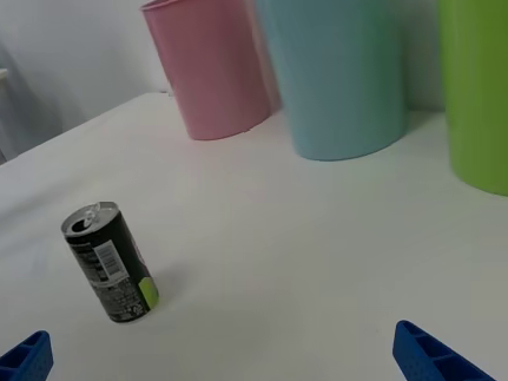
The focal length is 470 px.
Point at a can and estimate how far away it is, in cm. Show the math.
Pixel: (110, 262)
Endpoints: (83, 206), (138, 317)
Apparent span = √((138 - 83)² + (317 - 206)²) = 124 px
True span ≈ 11.2 cm
Distance from the camera = focal length × true span / apparent span = 470 × 11.2 / 124 = 42.5 cm
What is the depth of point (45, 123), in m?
2.042
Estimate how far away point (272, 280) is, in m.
0.419
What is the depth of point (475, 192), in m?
0.442
